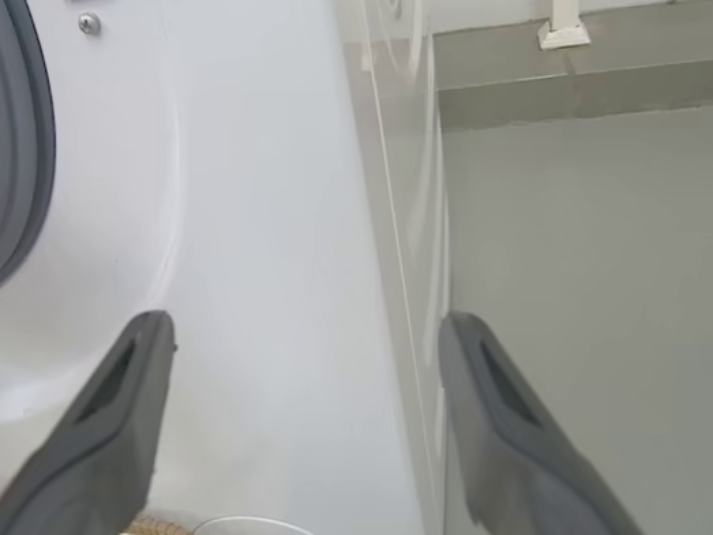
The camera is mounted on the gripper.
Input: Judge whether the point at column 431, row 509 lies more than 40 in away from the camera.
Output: no
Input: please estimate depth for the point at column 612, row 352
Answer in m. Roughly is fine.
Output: 0.69 m
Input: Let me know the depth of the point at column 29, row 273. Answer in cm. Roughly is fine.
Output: 35 cm
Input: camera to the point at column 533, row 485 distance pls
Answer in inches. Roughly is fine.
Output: 3 in
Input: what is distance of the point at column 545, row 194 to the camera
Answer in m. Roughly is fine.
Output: 0.93 m
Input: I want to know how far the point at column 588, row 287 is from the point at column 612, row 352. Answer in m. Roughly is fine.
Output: 0.10 m
